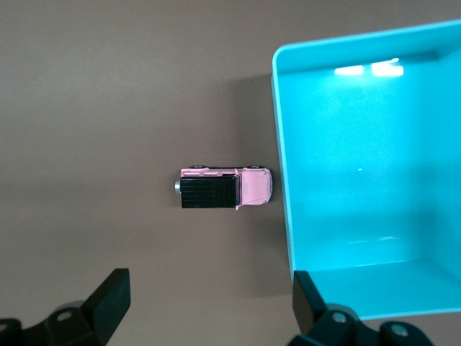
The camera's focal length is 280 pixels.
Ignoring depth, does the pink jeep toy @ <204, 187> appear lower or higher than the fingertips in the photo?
Higher.
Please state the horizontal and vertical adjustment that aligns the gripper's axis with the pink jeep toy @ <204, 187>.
Left: 2.3 cm, then up: 2.1 cm.
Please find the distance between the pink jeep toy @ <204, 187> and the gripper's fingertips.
19.9 cm.
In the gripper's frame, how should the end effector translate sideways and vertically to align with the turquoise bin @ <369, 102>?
Right: 19.9 cm, then up: 13.1 cm.
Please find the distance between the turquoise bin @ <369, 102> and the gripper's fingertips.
33.0 cm.
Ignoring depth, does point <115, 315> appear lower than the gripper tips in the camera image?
Yes.
